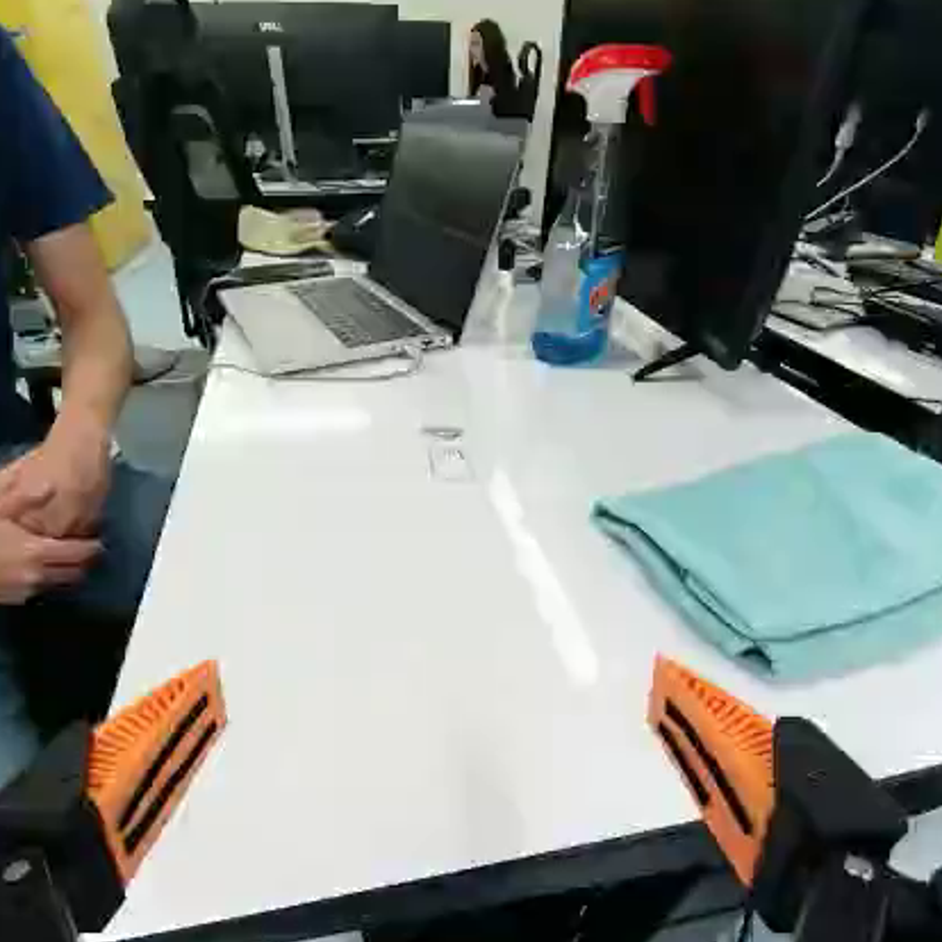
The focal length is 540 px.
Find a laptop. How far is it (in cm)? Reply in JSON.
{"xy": [456, 169], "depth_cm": 64.3}
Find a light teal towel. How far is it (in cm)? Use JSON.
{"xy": [829, 556], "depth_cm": 33.0}
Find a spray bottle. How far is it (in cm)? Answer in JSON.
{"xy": [585, 249], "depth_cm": 53.9}
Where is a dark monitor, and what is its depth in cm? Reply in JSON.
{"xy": [424, 42], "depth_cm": 281.7}
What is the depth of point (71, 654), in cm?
62.1
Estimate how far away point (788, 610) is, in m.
0.297
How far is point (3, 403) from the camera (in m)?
0.566
